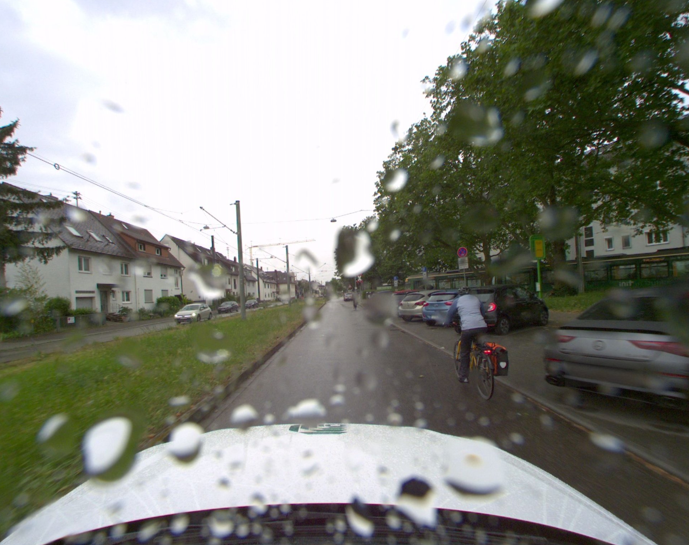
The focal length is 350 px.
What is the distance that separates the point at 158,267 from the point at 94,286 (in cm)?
1162

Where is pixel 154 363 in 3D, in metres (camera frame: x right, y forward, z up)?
(-3.80, 6.49, -1.79)

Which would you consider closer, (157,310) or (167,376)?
(167,376)

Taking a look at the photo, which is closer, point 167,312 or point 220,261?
point 167,312

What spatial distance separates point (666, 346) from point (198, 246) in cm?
7115

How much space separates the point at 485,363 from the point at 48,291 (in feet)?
109

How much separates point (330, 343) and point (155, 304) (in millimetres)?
34110

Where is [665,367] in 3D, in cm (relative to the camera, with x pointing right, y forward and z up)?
(327, 386, -98)

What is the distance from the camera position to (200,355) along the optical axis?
7.38 meters

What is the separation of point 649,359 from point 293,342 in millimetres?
8905

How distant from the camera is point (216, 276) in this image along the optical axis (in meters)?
51.1

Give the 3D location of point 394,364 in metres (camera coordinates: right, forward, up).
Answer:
(1.07, 7.67, -1.99)

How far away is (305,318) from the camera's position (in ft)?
68.7

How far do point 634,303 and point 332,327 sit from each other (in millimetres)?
12276

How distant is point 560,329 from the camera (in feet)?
15.8

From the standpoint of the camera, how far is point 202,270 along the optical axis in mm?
54333

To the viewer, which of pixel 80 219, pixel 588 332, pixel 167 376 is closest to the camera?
pixel 588 332

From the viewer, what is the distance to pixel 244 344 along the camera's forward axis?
29.9 ft

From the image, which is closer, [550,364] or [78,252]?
[550,364]

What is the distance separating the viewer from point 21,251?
19041 millimetres

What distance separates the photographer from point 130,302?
34.2 m

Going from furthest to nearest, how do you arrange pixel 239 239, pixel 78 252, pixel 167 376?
pixel 78 252, pixel 239 239, pixel 167 376

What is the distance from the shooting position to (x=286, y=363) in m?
7.70
